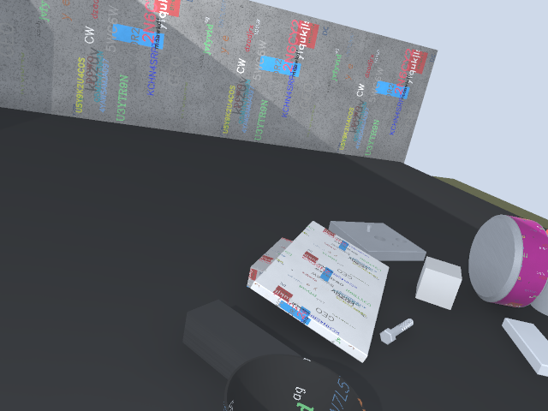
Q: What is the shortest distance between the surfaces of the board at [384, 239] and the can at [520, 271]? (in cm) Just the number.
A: 4.7
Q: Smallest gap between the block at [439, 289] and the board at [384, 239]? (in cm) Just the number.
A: 5.0
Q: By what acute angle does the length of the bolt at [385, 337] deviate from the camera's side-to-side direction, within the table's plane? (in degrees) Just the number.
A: 45
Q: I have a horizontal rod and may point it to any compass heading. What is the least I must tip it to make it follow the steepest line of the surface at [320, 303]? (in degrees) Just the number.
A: 15
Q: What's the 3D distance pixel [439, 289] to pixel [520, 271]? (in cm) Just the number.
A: 6.8
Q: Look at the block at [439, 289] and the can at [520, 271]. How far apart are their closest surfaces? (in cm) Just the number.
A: 3.0
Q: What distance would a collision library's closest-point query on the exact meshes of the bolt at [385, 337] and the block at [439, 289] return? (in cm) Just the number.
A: 5.6
